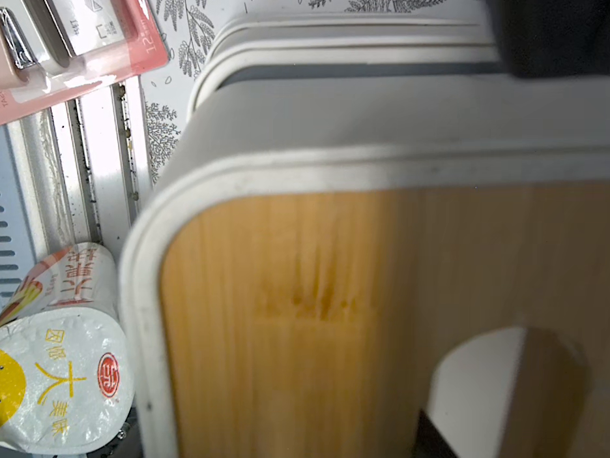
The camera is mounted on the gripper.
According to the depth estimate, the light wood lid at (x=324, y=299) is 7cm from the camera.
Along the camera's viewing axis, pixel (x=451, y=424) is 13cm out.
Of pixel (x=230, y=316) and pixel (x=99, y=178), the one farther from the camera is pixel (x=99, y=178).
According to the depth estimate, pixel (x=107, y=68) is 25cm from the camera.
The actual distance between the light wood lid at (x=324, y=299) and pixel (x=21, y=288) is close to 29cm.
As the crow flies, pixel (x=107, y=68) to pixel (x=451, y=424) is 25cm.
